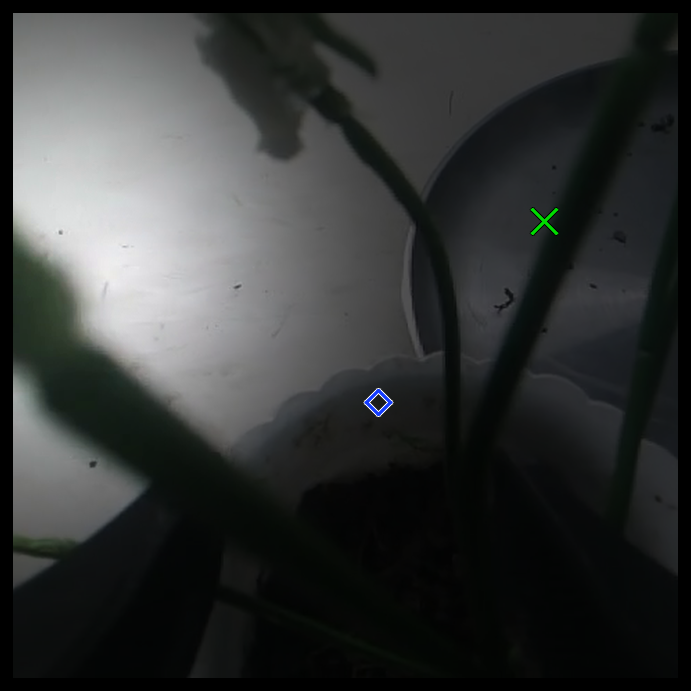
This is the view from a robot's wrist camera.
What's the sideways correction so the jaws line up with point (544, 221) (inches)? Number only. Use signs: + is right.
+3.3

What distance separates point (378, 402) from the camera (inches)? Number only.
7.1

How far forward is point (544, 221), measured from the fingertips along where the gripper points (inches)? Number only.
7.6

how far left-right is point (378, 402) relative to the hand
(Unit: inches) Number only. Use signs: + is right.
+0.2

